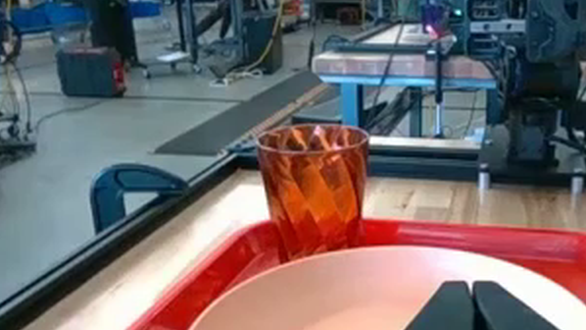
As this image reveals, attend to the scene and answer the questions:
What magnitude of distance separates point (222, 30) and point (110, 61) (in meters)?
0.97

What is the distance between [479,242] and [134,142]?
380.0 cm

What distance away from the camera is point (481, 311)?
0.09 m

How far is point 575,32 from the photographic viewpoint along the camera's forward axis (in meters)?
0.50

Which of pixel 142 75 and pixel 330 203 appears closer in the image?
pixel 330 203

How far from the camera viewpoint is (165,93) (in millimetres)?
5403

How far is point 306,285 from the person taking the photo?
468 millimetres

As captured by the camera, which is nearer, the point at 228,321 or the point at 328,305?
the point at 228,321

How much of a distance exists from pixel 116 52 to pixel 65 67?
41.0 centimetres

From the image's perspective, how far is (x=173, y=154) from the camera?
389.8 centimetres

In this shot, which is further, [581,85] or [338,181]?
[581,85]

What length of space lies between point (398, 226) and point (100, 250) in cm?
26.5

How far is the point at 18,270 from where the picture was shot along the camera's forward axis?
8.620 ft

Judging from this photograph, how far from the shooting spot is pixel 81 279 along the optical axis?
0.56 metres

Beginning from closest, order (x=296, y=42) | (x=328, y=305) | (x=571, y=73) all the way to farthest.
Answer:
(x=328, y=305) → (x=571, y=73) → (x=296, y=42)

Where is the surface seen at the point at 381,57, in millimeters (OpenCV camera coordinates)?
(243, -288, 1725)

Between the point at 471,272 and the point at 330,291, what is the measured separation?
4.18 inches

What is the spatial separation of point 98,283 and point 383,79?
50.49 inches

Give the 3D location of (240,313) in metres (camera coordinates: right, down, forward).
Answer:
(-0.033, 0.097, 0.426)

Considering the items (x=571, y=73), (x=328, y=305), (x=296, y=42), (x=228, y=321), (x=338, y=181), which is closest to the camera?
(x=228, y=321)

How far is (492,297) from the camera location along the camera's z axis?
93mm

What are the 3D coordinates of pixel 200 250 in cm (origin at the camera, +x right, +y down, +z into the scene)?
(-8.1, 7.9, 60.4)

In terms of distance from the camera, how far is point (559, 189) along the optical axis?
69.1cm
